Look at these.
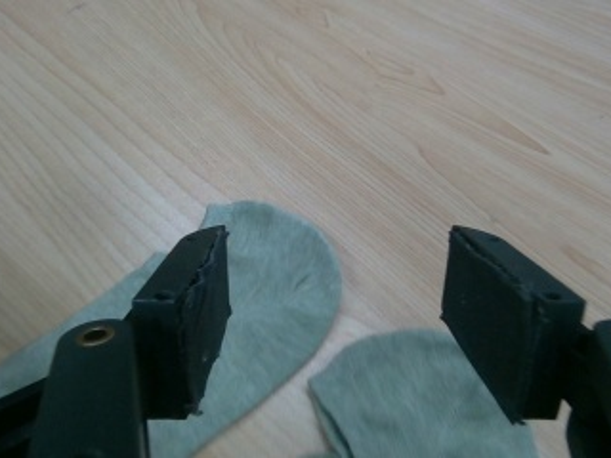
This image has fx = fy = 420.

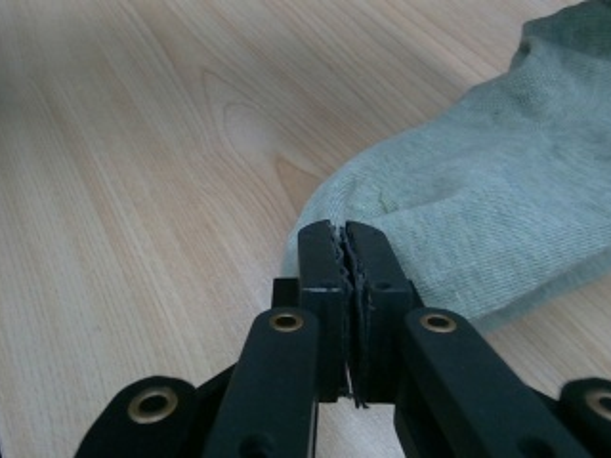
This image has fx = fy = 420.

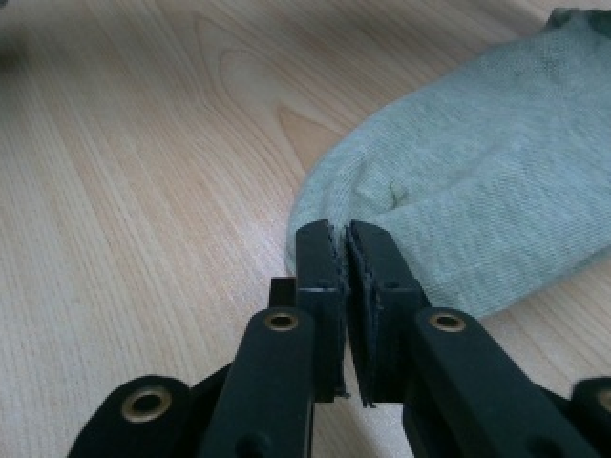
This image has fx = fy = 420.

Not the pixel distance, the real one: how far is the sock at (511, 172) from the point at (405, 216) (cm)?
Approx. 3.6 centimetres.
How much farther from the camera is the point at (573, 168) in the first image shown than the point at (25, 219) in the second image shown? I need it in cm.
6.8 centimetres.
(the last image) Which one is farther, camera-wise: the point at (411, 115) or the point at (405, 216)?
The point at (411, 115).
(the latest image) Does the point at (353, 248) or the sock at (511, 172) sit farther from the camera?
The sock at (511, 172).
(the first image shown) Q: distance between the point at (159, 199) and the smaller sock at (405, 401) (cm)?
Approx. 15.3 centimetres.
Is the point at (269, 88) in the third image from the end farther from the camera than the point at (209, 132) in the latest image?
Yes.
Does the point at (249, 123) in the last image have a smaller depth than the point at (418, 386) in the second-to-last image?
No.
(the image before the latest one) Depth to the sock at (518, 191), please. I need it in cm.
Approx. 11.4 centimetres.
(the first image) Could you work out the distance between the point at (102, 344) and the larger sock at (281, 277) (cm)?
Approx. 13.1 centimetres.
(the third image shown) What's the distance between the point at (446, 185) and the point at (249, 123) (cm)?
Approx. 7.7 centimetres.
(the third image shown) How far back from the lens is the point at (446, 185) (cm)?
Approx. 12.3 centimetres.
